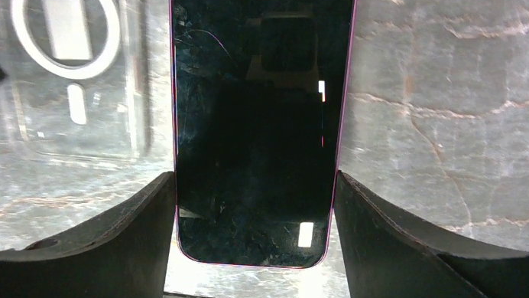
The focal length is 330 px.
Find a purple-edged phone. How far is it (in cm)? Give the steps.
Location: (259, 111)
Endpoints: (173, 109), (342, 113)
Apparent size = sqrt((342 - 173)**2 + (113 - 109)**2) = 169 px
Actual size ~ 7.1 cm
Distance = focal length * actual size / apparent size = 330 * 7.1 / 169 = 13.9 cm
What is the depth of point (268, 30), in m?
0.128
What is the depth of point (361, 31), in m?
0.158
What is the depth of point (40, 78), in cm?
17.8
